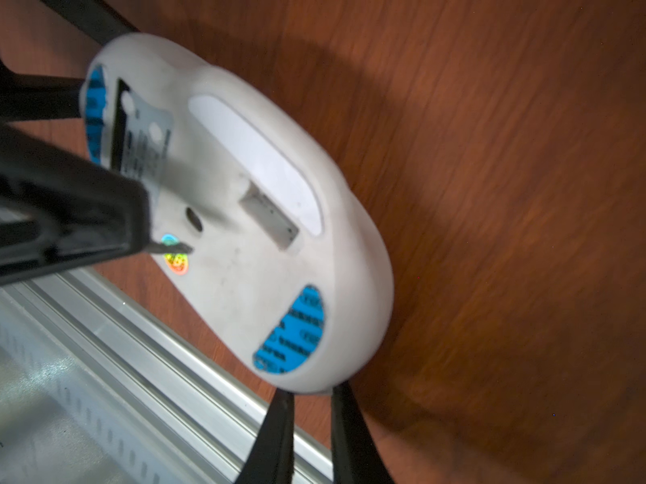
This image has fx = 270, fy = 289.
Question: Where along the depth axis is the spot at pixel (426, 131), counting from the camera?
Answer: 7.3 cm.

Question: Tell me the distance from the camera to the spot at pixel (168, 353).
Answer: 14.1 cm.

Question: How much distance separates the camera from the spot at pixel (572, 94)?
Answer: 6.1 cm.

